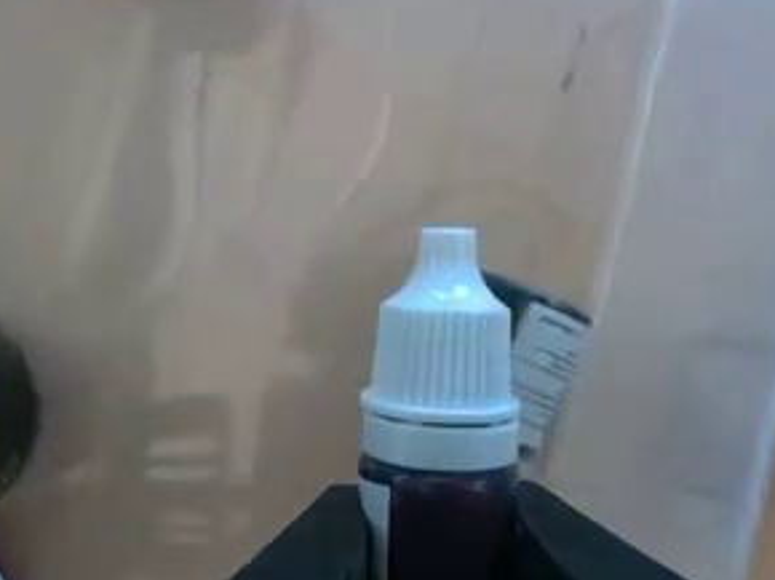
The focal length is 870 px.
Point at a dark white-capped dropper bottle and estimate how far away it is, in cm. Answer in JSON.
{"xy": [436, 469], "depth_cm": 9.4}
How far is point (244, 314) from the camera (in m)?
0.149
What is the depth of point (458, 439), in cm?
9.4
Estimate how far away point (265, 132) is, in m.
0.147
